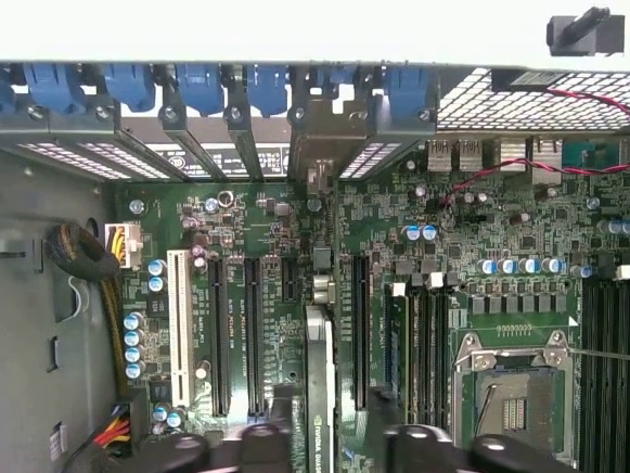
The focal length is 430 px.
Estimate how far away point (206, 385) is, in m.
0.244
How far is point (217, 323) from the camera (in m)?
0.244
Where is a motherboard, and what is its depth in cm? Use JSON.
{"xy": [293, 282], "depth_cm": 24.5}
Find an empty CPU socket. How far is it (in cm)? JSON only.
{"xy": [514, 403], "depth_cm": 25.9}
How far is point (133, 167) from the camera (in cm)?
19.5
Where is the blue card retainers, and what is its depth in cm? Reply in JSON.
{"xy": [206, 88], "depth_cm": 12.2}
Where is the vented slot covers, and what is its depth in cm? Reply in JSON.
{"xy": [69, 157], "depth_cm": 16.7}
